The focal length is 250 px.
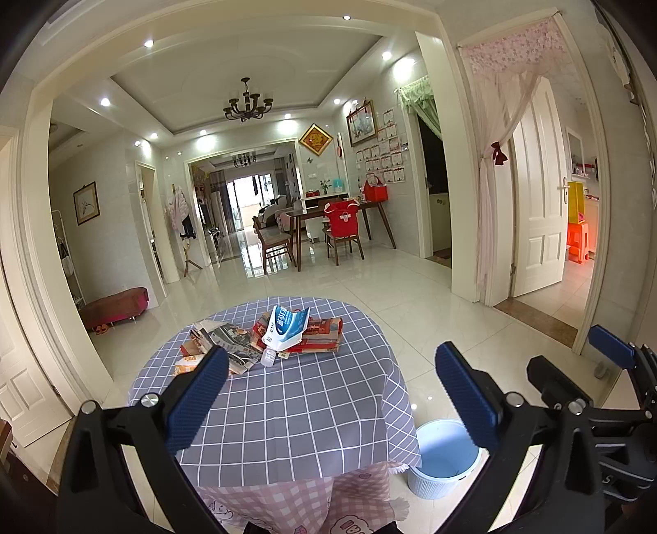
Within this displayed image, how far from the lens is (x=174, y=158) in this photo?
3519 millimetres

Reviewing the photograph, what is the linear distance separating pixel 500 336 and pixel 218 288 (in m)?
3.076

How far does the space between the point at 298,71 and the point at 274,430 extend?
3525mm

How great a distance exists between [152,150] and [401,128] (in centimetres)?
380.1

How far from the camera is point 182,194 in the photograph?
11.725 ft

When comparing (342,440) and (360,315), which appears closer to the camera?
(342,440)

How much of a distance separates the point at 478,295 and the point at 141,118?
428.8 cm

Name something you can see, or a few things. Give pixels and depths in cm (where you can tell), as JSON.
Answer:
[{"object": "red bench", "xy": [114, 305], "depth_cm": 214.3}, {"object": "small clear bottle", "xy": [268, 356]}, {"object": "white door", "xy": [538, 198], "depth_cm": 140.0}, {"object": "pale blue bin", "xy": [444, 457], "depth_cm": 66.6}, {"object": "grey checked cloth", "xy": [286, 403], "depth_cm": 32.2}, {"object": "orange wrapper", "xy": [189, 362], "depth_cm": 37.5}]

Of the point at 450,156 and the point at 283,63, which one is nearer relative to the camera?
the point at 450,156

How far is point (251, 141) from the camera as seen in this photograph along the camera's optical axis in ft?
12.941

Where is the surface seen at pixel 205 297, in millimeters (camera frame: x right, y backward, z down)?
(-1513, -2791, 285)

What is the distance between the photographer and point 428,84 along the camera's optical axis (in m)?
1.812

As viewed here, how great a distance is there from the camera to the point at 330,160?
4444 millimetres

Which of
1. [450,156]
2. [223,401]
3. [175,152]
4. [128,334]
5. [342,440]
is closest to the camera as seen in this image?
[342,440]

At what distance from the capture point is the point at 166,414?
0.197ft

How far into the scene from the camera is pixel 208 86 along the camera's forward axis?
2253 mm

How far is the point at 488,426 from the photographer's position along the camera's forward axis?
60 millimetres

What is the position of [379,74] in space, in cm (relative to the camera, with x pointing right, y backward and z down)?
(63.9, -248.8, -259.4)
